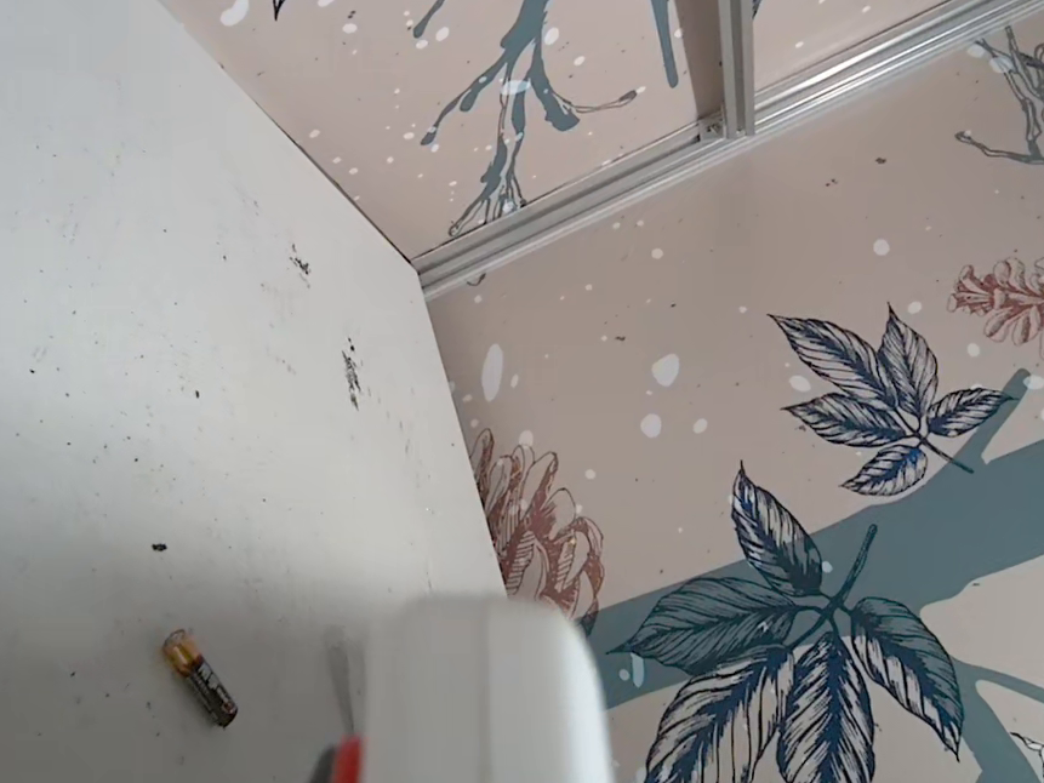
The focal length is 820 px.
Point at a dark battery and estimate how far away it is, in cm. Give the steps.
Position in the image: (187, 659)
Edge pixels: (170, 633), (228, 724)
Size in the image = √((228 − 170)² + (724 − 633)²) = 108 px
Real size ≈ 4.6 cm
Distance = focal length × real size ÷ size in the image = 820 × 4.6 ÷ 108 = 34.9 cm
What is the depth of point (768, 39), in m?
0.87
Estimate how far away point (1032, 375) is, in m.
0.77
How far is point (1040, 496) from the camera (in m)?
0.74
